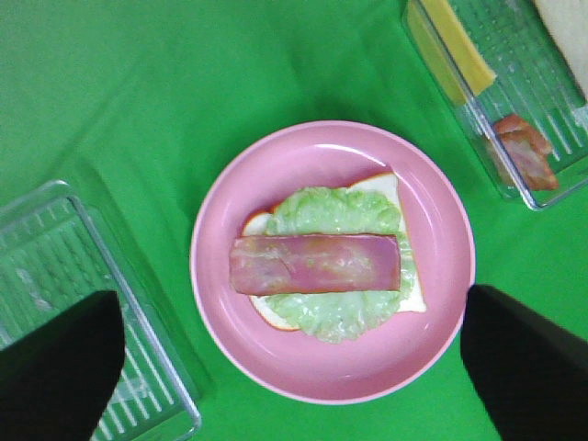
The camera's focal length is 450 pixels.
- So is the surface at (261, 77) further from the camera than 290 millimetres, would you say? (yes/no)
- Yes.
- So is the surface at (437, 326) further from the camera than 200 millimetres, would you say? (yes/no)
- Yes.
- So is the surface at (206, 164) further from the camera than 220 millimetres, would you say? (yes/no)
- Yes.
